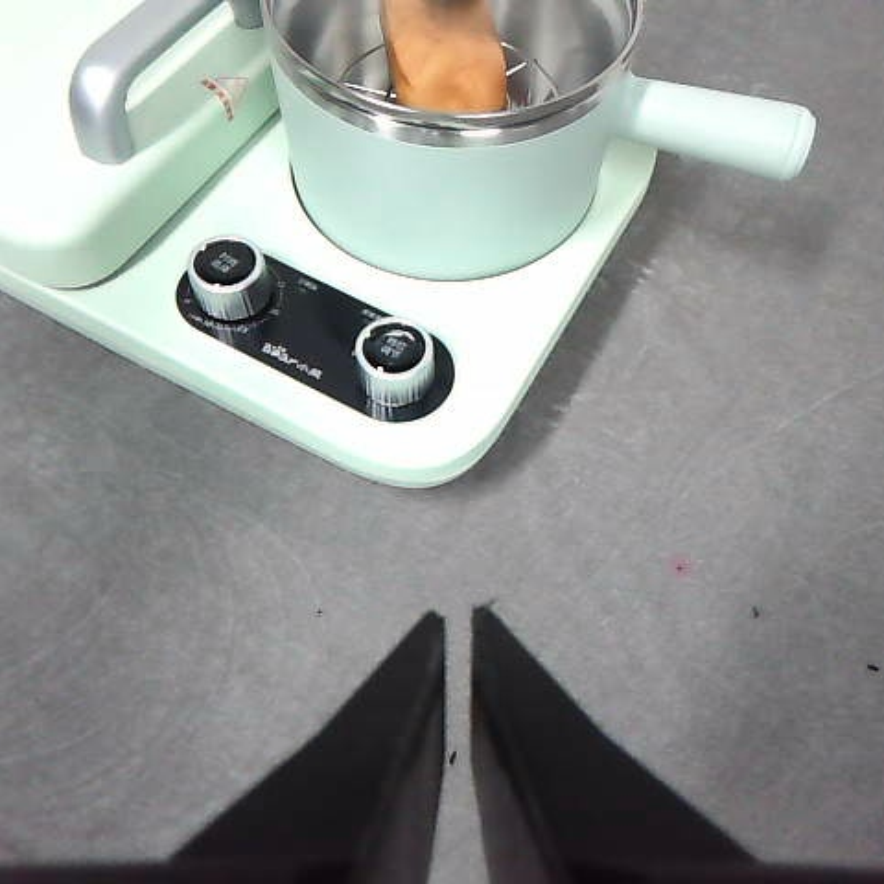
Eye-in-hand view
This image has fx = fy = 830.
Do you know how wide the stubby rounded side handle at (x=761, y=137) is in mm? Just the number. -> 29
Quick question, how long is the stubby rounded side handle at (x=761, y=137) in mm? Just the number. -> 80
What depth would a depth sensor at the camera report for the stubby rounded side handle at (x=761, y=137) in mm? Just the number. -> 352
